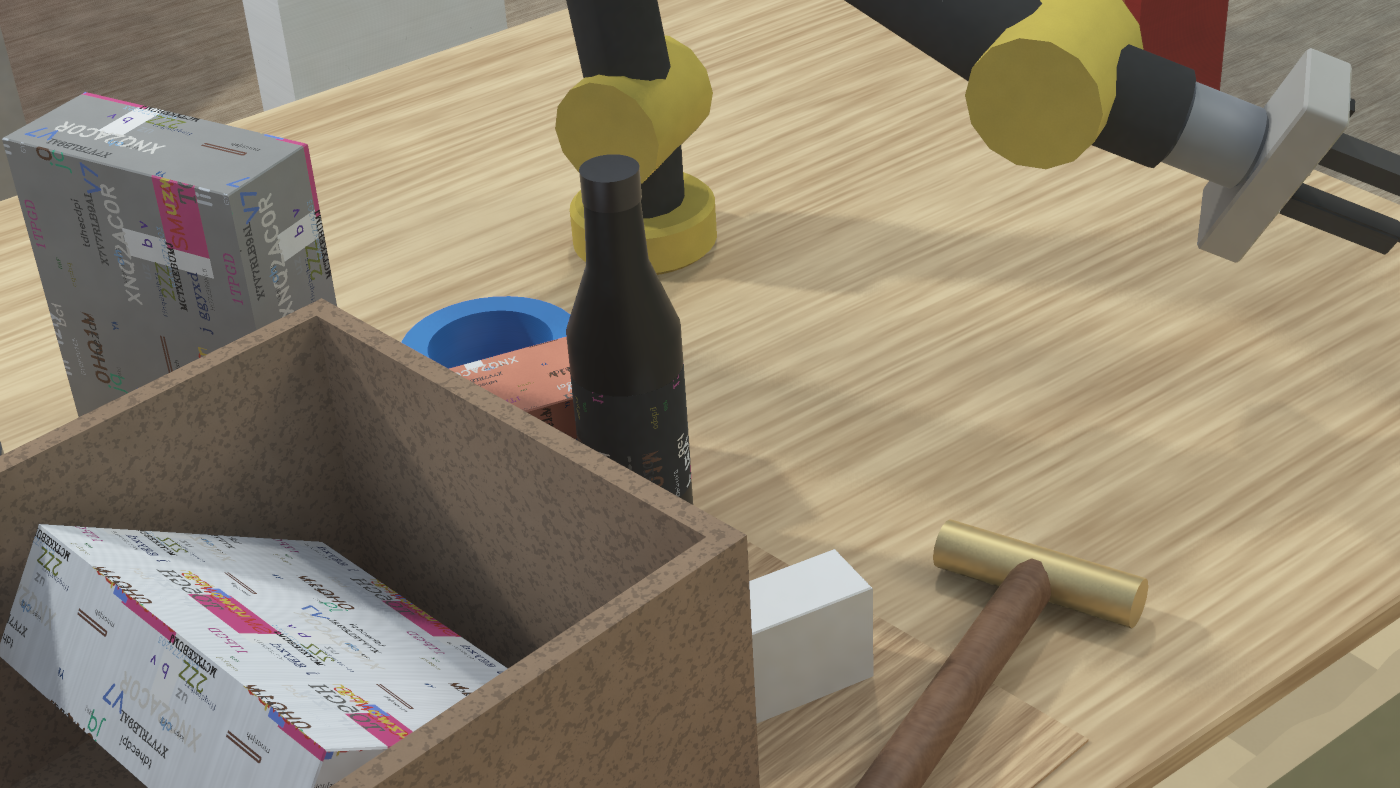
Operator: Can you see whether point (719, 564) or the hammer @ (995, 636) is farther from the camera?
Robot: the hammer @ (995, 636)
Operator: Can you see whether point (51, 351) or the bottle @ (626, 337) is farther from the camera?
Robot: point (51, 351)
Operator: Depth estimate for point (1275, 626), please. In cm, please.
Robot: 102.7 centimeters
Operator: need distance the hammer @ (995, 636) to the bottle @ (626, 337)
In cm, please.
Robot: 23.8 centimeters
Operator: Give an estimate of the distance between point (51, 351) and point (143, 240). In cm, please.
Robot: 29.0 centimeters
